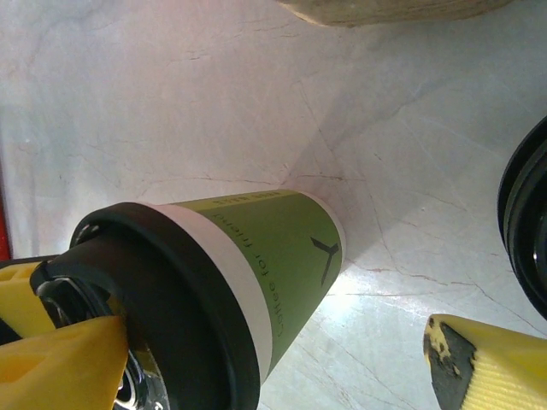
> I want the one farther from the camera, pixel (200, 150) or pixel (26, 377).
A) pixel (200, 150)
B) pixel (26, 377)
A)
> I'm wondering how far pixel (270, 266) is from pixel (26, 377).
A) 0.074 m
B) 0.119 m
C) 0.046 m
A)
> I need to know which is nearer the camera, pixel (57, 248) or pixel (483, 366).
A) pixel (57, 248)
B) pixel (483, 366)
B)
